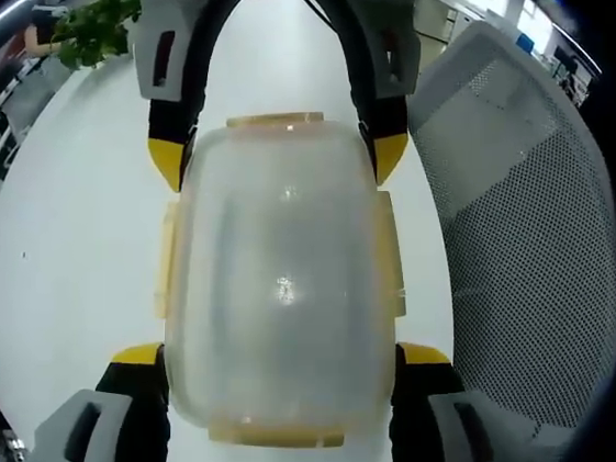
> the depth at the spot at (283, 70)? In cm, please.
26.6
> Distance of the spot at (283, 70) relative to the spot at (161, 215)? In cm, please.
24.7
> Which is the more faraway one, the spot at (161, 215) or the spot at (141, 326)?
spot at (161, 215)
